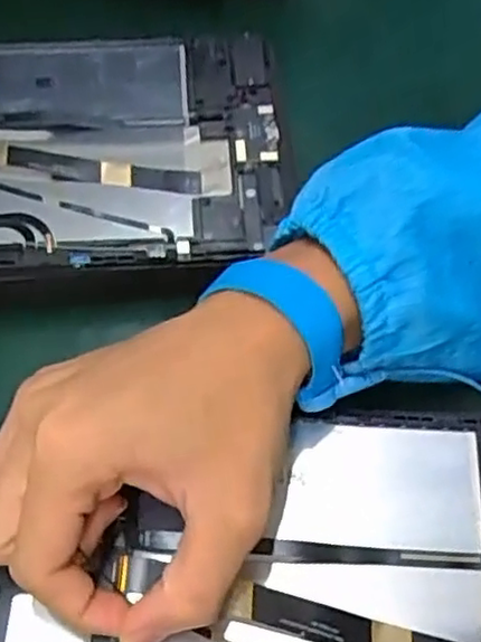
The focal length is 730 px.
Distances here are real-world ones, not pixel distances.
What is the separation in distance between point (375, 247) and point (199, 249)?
0.316 feet

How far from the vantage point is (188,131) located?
39.3 centimetres

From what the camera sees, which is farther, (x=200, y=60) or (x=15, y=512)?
(x=200, y=60)

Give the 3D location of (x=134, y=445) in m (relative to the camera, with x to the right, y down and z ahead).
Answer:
(-0.035, 0.041, 0.234)

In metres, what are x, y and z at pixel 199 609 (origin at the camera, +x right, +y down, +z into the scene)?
(-0.014, 0.096, 0.232)

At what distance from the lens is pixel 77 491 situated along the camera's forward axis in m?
0.225

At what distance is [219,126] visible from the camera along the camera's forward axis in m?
0.392

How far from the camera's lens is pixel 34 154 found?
379mm

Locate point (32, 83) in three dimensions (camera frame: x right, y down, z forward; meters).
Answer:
(-0.109, -0.121, 0.406)

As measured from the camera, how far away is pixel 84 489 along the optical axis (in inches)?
8.90

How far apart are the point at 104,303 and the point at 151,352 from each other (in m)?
0.102

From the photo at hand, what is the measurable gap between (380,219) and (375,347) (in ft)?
0.157

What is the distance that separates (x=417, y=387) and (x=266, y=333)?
94mm

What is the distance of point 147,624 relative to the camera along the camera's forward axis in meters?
0.235

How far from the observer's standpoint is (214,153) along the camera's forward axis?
0.385m

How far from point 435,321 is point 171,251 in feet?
0.411

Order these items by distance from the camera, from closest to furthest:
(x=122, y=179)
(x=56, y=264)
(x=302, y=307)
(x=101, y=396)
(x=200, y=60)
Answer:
(x=101, y=396)
(x=302, y=307)
(x=56, y=264)
(x=122, y=179)
(x=200, y=60)

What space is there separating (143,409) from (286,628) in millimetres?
98

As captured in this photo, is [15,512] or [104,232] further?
[104,232]

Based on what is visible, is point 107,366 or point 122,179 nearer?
point 107,366

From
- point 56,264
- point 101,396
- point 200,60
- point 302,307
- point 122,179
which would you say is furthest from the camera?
point 200,60

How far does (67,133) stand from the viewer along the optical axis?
0.390 metres

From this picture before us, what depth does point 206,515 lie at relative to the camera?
0.236m
